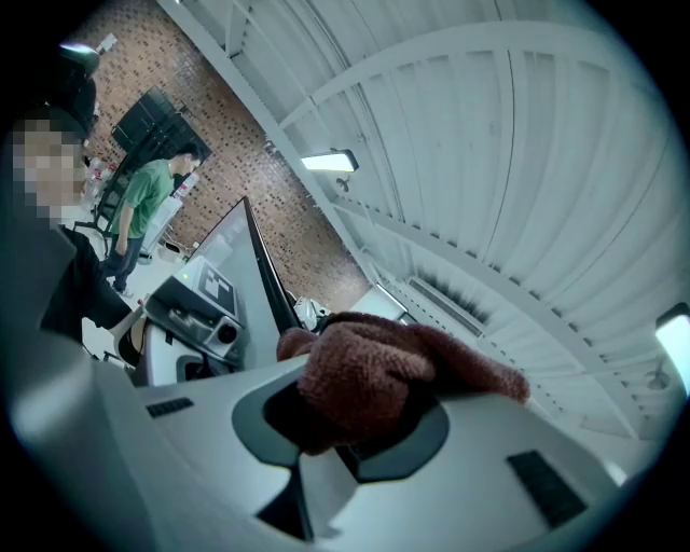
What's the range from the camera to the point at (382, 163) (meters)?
1.467 m
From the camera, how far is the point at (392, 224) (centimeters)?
208.6 cm
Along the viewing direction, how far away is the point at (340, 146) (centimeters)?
171.4 cm
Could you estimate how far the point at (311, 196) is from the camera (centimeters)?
286.6 cm
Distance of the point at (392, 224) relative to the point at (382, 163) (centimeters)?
82.9 cm
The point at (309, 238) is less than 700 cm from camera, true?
yes
